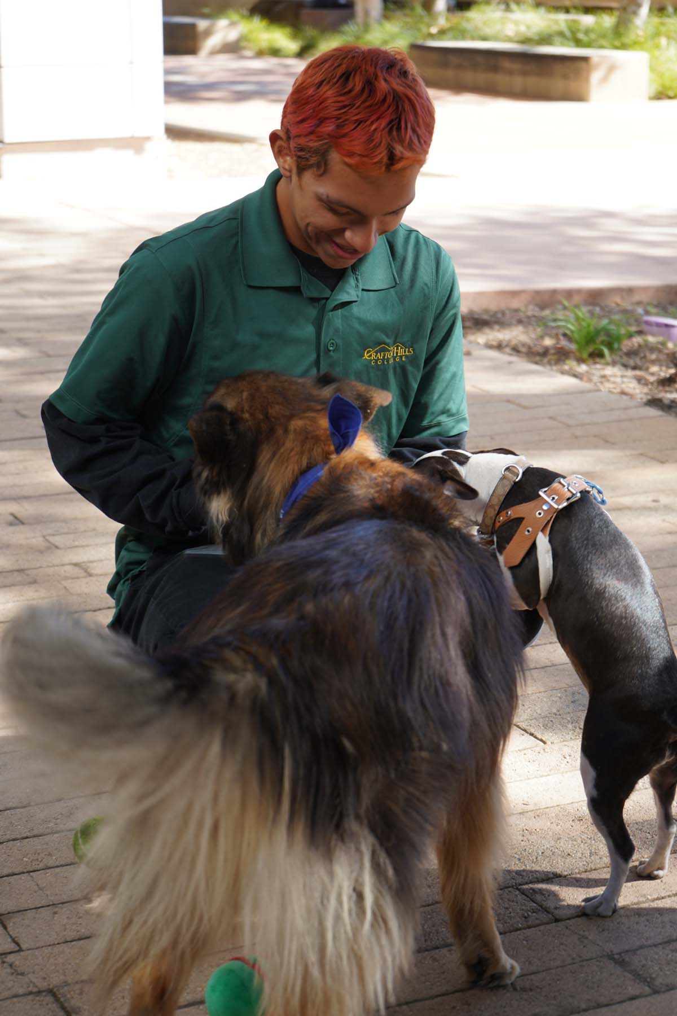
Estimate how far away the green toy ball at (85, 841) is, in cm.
287.5
